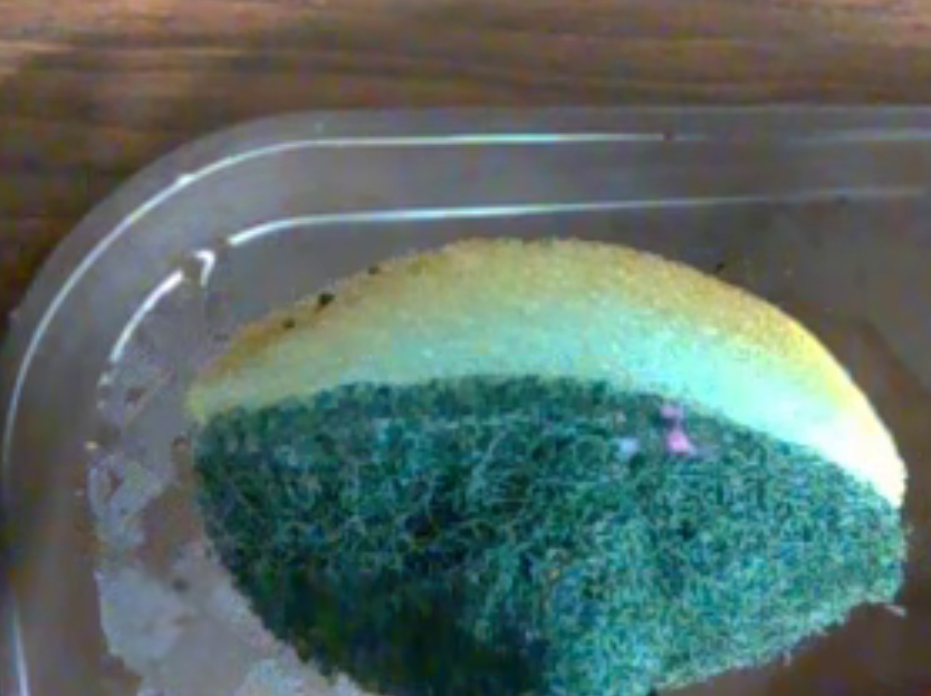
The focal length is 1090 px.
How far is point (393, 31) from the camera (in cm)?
16.9
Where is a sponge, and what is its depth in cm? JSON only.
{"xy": [547, 466], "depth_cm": 7.8}
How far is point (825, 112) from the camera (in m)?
0.203
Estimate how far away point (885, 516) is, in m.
0.094
